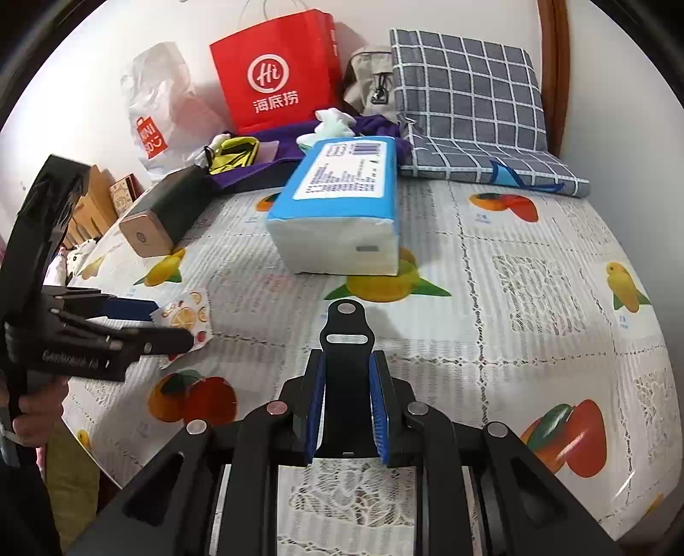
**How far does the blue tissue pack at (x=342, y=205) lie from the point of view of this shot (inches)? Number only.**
6.5

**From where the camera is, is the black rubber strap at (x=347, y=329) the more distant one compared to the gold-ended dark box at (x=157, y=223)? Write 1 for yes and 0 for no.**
0

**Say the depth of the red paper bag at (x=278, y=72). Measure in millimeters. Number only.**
351

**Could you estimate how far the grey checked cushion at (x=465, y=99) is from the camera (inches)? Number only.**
11.9

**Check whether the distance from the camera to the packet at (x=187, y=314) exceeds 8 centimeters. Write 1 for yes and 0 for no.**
1

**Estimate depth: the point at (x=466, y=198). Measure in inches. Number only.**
9.9

